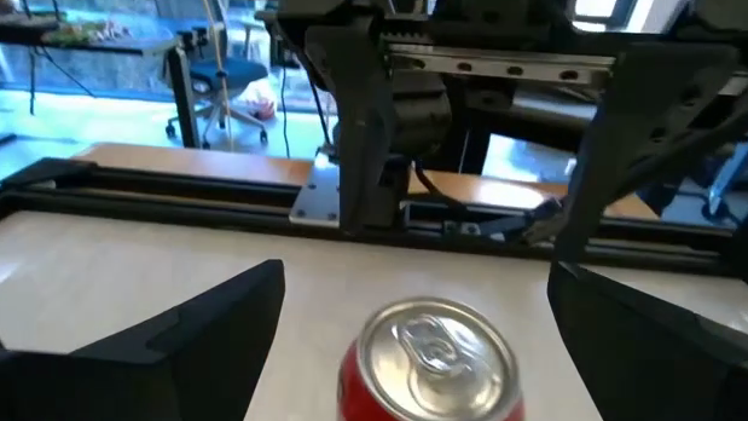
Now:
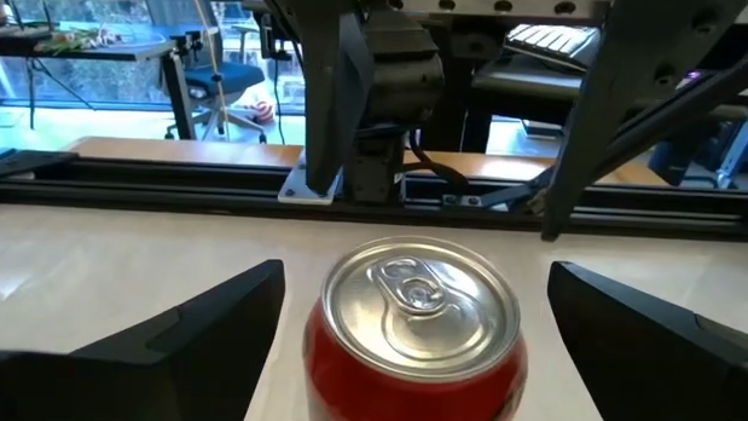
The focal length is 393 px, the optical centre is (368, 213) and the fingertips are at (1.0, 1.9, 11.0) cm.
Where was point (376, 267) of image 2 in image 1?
[401, 326]
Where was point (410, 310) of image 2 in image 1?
[430, 369]
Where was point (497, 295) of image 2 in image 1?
[502, 356]
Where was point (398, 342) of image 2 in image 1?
[421, 399]
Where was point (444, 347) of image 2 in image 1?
[459, 405]
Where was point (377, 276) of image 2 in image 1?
[402, 335]
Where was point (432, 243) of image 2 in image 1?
[448, 303]
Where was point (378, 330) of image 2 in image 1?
[405, 387]
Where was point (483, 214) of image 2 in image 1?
[482, 243]
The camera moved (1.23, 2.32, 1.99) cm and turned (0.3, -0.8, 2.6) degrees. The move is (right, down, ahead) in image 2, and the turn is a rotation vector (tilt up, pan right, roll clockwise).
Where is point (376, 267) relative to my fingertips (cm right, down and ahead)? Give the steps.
In image 1: (401, 326)
Lens distortion: small
With the camera's turn undone = (401, 326) rotated by (-0.3, 0.8, -2.6) degrees = (412, 327)
Parallax in y = 327 - 267 = 60 px
Pixels from centre = 327 - 213 = 114 px
Depth = (focal length * move down - pixels from centre * move ahead) / parallax = (393 * 2.32 - 114 * 1.99) / 60 = (911.76 - 226.86) / 60 = 684.9 / 60 = 11.4 cm
Right of the camera = (x - centre x) * depth / focal length = (376 - 368) * 11.4 / 393 = 0.2 cm
Down from the camera = (y - centre y) * depth / focal length = (267 - 213) * 11.4 / 393 = 1.6 cm
Offset = (right, down, depth) - fingertips = (0.2, 1.6, 11.4) - (1.0, 1.9, 11.0) = (-0.8, -0.3, 0.4) cm
Between the fingers? maybe
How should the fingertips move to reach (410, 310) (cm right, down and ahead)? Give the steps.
In image 1: (430, 369)
Lens distortion: small
With the camera's turn undone = (430, 369) rotated by (-0.3, 0.8, -2.6) degrees = (443, 369)
Parallax in y = 369 - 310 = 59 px
Pixels from centre = 369 - 213 = 156 px
Depth = (focal length * move down - pixels from centre * move ahead) / parallax = (393 * 2.32 - 156 * 1.99) / 59 = (911.76 - 310.44) / 59 = 601.32 / 59 = 10.2 cm
Right of the camera = (x - centre x) * depth / focal length = (410 - 368) * 10.2 / 393 = 1.1 cm
Down from the camera = (y - centre y) * depth / focal length = (310 - 213) * 10.2 / 393 = 2.5 cm
Offset = (right, down, depth) - fingertips = (1.1, 2.5, 10.2) - (1.0, 1.9, 11.0) = (0.1, 0.6, -0.8) cm
Between the fingers? yes
